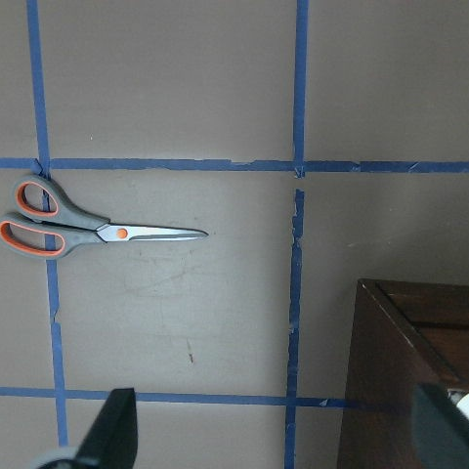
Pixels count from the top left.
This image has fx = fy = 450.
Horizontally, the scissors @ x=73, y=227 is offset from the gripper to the left.
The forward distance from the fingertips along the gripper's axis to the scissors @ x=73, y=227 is 28.4 cm.
